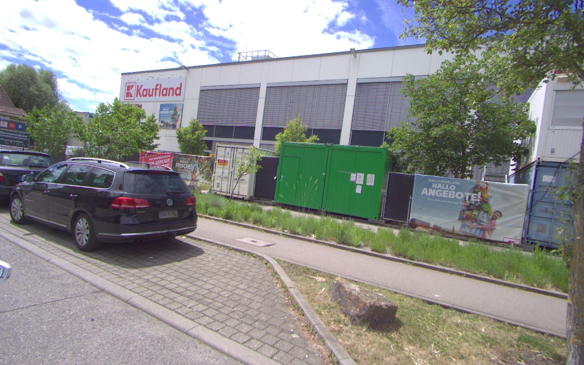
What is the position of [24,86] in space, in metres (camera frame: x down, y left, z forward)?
(-18.87, 50.35, 56.27)

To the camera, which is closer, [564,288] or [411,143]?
[564,288]

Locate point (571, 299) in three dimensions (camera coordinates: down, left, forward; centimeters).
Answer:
(168, -445, 482)

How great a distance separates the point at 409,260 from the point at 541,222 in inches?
256

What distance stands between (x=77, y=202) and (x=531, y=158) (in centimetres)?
1305

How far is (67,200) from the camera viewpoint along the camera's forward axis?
16.9ft

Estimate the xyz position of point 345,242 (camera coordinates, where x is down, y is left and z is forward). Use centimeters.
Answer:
(116, -122, 704)

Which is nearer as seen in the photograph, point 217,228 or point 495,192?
point 217,228

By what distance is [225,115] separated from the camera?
92.0ft

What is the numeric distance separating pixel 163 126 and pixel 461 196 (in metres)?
30.0

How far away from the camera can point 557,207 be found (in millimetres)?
9337

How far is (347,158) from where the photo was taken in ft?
41.3

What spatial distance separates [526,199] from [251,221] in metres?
8.79

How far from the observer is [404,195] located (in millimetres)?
11519

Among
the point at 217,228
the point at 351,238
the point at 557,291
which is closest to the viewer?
the point at 557,291

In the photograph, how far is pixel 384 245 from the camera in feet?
21.8

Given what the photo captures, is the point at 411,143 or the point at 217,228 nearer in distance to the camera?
the point at 217,228

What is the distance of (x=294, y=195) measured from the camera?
1370 cm

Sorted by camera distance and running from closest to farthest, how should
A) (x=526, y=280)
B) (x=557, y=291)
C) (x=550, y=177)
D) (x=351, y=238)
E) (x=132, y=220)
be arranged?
(x=132, y=220) → (x=557, y=291) → (x=526, y=280) → (x=351, y=238) → (x=550, y=177)

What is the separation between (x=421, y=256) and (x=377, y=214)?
567 cm

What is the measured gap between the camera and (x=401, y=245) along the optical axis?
6.52m

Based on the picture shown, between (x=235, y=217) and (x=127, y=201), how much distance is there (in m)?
4.25

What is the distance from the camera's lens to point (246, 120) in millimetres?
26886
